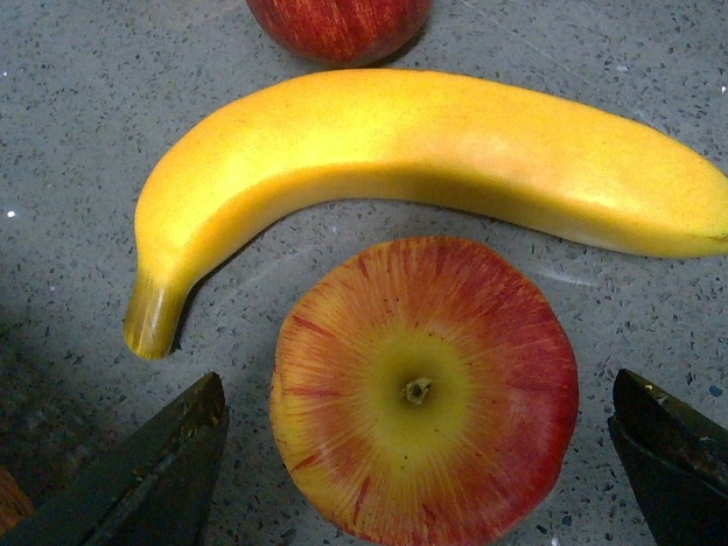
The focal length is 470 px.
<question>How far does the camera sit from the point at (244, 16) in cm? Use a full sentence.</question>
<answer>Seen from the camera, the point at (244, 16) lies at a depth of 20.3cm.</answer>
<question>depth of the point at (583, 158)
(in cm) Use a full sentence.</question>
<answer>The camera is separated from the point at (583, 158) by 12.7cm.</answer>
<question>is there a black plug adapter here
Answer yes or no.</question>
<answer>No</answer>
